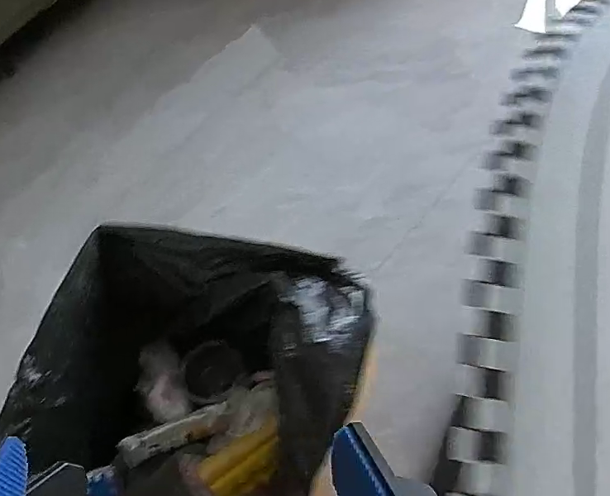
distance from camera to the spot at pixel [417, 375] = 0.603 m
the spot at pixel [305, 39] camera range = 1.026 m
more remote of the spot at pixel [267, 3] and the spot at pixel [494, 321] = the spot at pixel [267, 3]
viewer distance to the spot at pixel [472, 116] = 0.817 m
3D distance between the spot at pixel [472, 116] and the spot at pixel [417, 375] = 0.456 m
